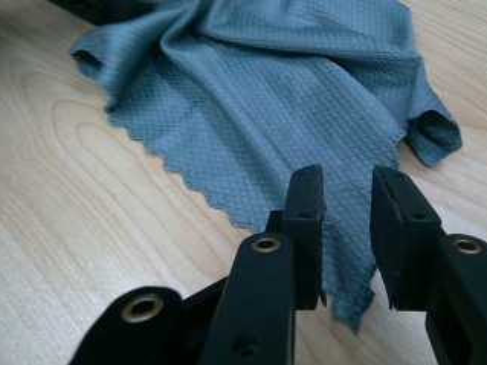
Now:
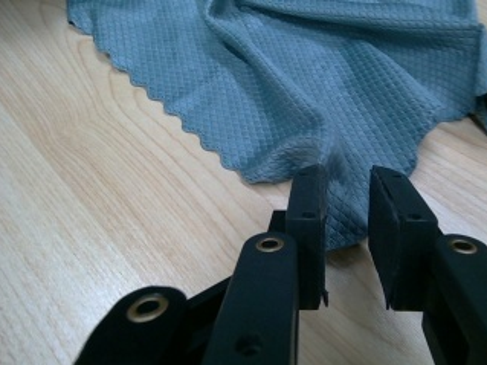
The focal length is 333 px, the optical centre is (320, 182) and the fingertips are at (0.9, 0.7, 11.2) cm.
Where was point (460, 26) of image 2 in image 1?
[400, 57]
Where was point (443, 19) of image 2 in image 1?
[385, 49]
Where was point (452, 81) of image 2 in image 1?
[389, 106]
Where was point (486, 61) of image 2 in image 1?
[420, 89]
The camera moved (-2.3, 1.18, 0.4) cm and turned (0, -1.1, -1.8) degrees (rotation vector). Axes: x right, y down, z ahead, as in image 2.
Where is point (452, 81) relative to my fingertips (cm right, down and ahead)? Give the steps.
Match in image 1: (389, 106)
Lens distortion: small
Corrected for the turn = (389, 106) rotated by (0, 1.1, 1.8) degrees = (398, 108)
Shift in x = 398 − 452 = -54 px
Pixels from centre = 398 − 320 = 78 px
Depth = (focal length × move right − pixels from centre × move ahead) / shift = (333 × (-2.3) − 78 × 0.4) / (-54) = (-765.9 − 31.2) / (-54) = -797.1 / (-54) = 14.8 cm
Right of the camera = (x − centre x) × depth / focal length = (452 − 320) × 14.8 / 333 = 5.9 cm
Down from the camera = (y − centre y) × depth / focal length = (81 − 182) × 14.8 / 333 = -4.5 cm
Offset = (right, down, depth) − fingertips = (5.9, -4.5, 14.8) − (0.9, 0.7, 11.2) = (5.0, -5.2, 3.6) cm
Between the fingers? no
